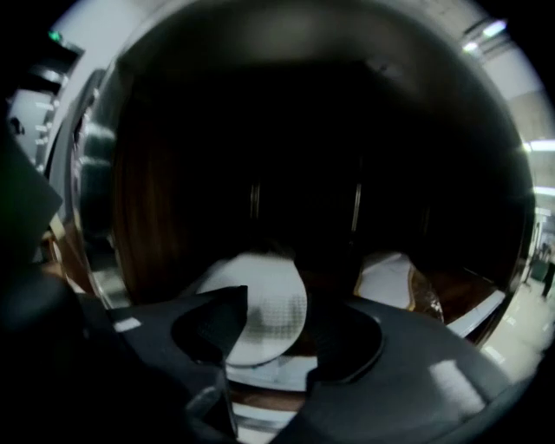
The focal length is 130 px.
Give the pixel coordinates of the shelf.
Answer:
(260,375)

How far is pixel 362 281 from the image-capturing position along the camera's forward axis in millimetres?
176

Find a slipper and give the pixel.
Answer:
(260,303)
